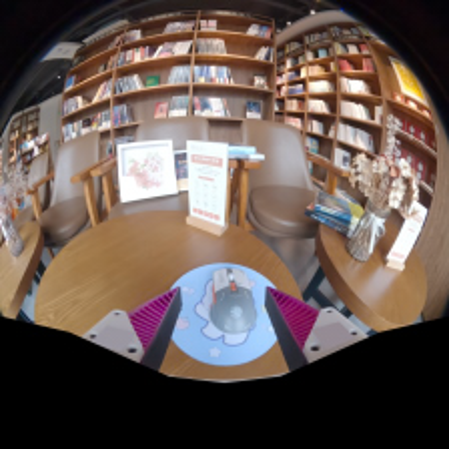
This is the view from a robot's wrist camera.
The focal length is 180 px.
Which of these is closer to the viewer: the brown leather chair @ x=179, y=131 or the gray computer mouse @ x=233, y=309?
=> the gray computer mouse
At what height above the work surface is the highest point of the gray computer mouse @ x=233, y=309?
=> 5 centimetres
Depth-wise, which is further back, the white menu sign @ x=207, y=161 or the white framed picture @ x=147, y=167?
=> the white framed picture
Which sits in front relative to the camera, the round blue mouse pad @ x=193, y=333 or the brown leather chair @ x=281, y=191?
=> the round blue mouse pad
